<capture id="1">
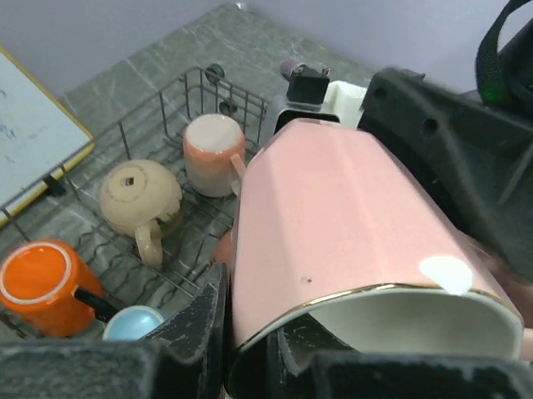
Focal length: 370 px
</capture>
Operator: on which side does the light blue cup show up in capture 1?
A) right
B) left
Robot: B)
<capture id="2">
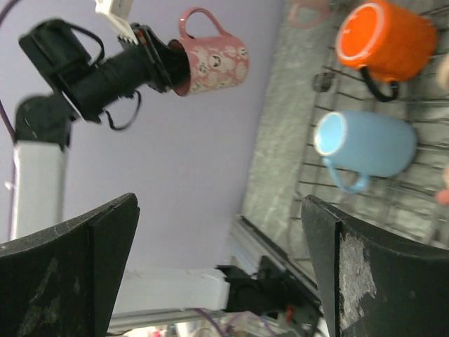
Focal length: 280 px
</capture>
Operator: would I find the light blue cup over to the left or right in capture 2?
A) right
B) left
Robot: A)
